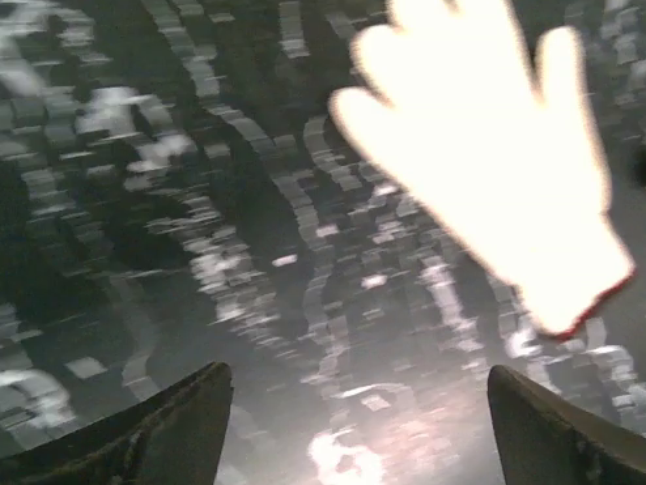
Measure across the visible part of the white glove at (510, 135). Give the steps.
Physical size ≈ 19.7 cm
Edge pixels: (390, 17), (620, 242)
Size in the image = √((620 - 390)² + (242 - 17)²) = 322 px
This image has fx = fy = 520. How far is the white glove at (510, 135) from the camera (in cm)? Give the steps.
Distance from the camera = focal length · physical size / size in the image = 520 · 19.7 / 322 = 31.8 cm
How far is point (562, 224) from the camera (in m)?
0.313
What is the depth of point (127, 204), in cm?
22.9
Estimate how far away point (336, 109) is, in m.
0.261
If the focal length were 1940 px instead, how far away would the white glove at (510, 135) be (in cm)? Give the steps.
Distance from the camera = focal length · physical size / size in the image = 1940 · 19.7 / 322 = 118.7 cm
